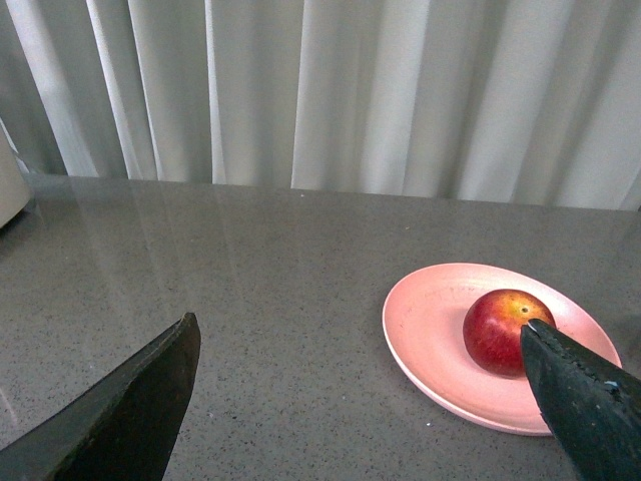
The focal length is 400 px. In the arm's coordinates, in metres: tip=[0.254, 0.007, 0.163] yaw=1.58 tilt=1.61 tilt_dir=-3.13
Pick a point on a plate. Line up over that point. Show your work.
Plate: at (426, 306)
Where the gripper would land: below the picture
Error right in the picture ≈ 0.123 m
Error up in the picture ≈ 0.301 m
Picture right, in the arm's axes = (cos(yaw), sin(yaw)) = (cos(1.58), sin(1.58)) = (-0.009, 1.000)
Picture up, in the arm's axes = (-sin(yaw), cos(yaw)) = (-1.000, -0.009)
Move = error right × picture right + error up × picture up = 0.123 × (-0.009, 1.000) + 0.301 × (-1.000, -0.009) = (-0.302, 0.120) m
Goal = tip + move = (0.254, 0.007) + (-0.302, 0.120) = (-0.048, 0.127) m
Distance to move = √((-0.302)² + 0.120²) = 0.325 m
Lined up already (within 0.02 m)? 0.325 ≥ 0.02, so no
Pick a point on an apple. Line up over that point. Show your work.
Apple: at (495, 318)
Where the gripper would land: below the picture
Error right in the picture ≈ 0.156 m
Error up in the picture ≈ 0.209 m
Picture right, in the arm's axes = (cos(yaw), sin(yaw)) = (cos(1.58), sin(1.58)) = (-0.009, 1.000)
Picture up, in the arm's axes = (-sin(yaw), cos(yaw)) = (-1.000, -0.009)
Move = error right × picture right + error up × picture up = 0.156 × (-0.009, 1.000) + 0.209 × (-1.000, -0.009) = (-0.210, 0.154) m
Goal = tip + move = (0.254, 0.007) + (-0.210, 0.154) = (0.044, 0.161) m
Distance to move = √((-0.210)² + 0.154²) = 0.260 m
Lined up already (within 0.02 m)? 0.260 ≥ 0.02, so no
